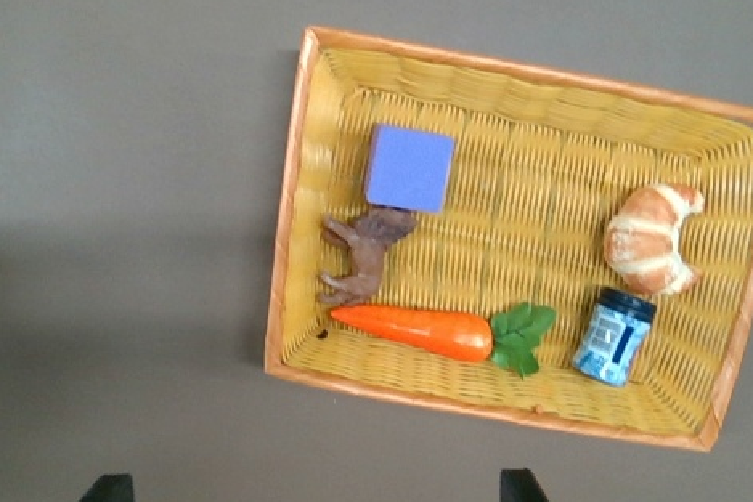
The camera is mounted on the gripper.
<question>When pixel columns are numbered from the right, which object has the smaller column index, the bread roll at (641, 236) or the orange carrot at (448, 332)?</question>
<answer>the bread roll</answer>
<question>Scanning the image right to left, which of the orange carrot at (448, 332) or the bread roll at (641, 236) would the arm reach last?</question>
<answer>the orange carrot</answer>
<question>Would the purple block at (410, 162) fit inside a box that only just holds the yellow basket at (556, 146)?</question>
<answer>yes</answer>
